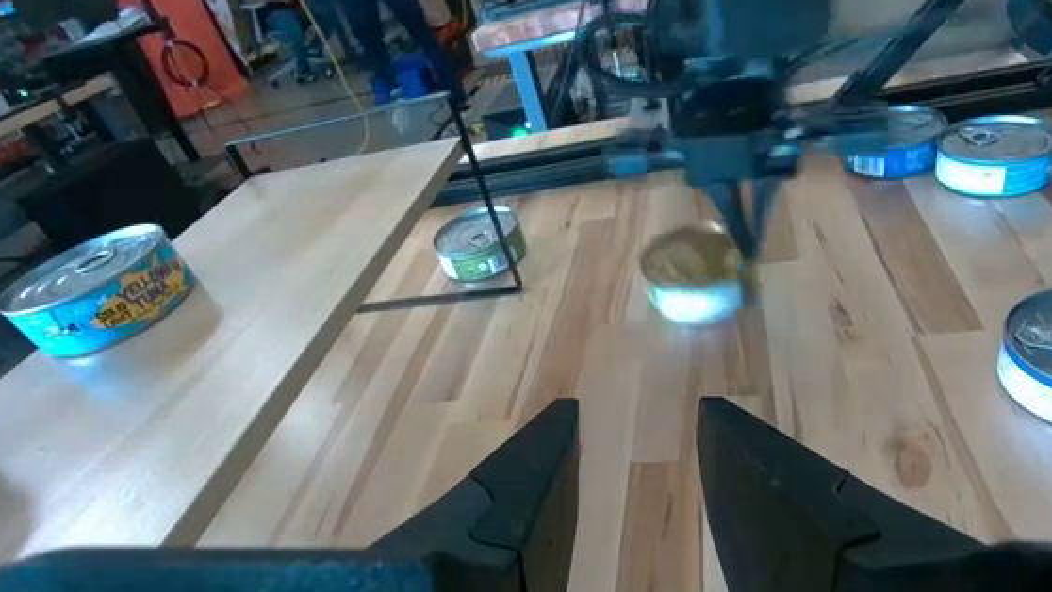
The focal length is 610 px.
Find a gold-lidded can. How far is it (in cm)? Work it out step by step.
Location: (706, 272)
Edge pixels: (650, 291), (741, 260)
Size in pixels = √((741 − 650)² + (291 − 260)²) = 96 px
Physical size ≈ 6.9 cm
Distance from the camera = focal length × physical size / size in pixels = 610 × 6.9 / 96 = 43.8 cm
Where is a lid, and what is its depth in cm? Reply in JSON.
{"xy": [990, 138], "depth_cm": 49.7}
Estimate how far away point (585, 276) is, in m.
0.538
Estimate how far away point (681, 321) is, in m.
0.457
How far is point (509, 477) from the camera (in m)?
0.073
